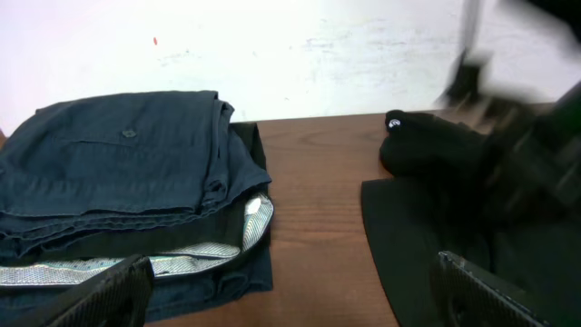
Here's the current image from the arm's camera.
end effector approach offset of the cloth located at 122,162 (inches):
7.6
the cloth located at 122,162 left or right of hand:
left
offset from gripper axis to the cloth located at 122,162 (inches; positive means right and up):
-6.7, -2.2
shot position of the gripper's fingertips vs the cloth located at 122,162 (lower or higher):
lower
